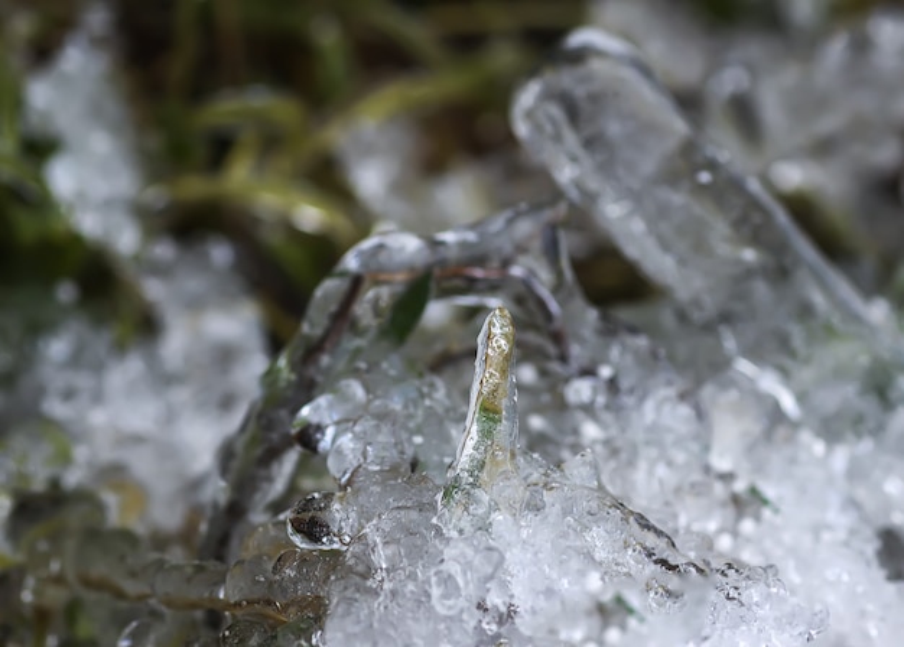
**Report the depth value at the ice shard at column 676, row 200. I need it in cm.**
13.2

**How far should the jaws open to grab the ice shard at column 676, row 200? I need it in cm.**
1.1

